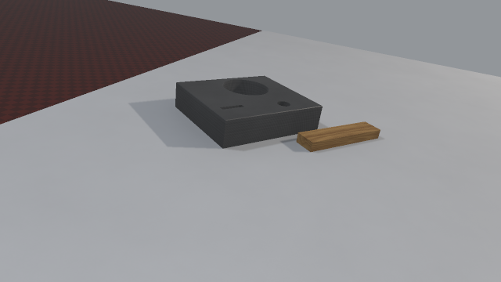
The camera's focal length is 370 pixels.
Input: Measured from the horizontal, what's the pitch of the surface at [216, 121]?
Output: 90°.
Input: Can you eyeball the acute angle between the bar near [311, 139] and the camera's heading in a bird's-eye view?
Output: 55°.
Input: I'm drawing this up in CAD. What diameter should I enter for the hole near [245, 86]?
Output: 4.9 centimetres.
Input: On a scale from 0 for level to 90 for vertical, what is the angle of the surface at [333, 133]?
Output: 0°.
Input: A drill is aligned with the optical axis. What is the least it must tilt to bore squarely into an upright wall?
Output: 26°.
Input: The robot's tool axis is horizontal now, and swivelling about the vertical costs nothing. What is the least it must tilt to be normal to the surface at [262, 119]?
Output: 1°.
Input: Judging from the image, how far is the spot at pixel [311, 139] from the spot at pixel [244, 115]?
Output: 6.5 centimetres.
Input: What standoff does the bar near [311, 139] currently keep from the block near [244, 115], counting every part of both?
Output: 1.3 centimetres.
